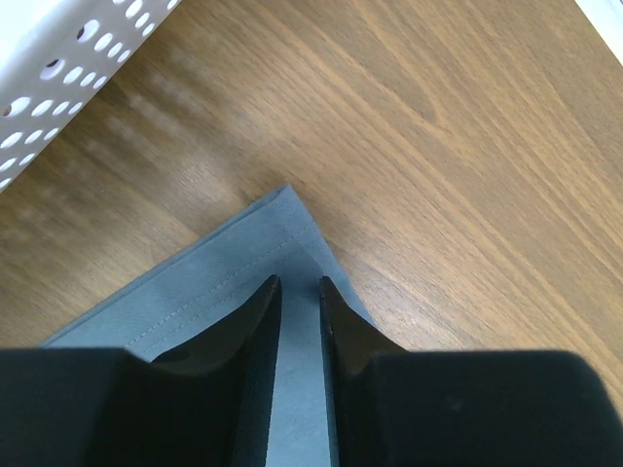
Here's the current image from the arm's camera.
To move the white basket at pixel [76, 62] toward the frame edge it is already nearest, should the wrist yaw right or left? right
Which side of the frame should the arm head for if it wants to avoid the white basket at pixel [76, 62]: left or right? right
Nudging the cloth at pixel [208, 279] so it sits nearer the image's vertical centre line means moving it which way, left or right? right
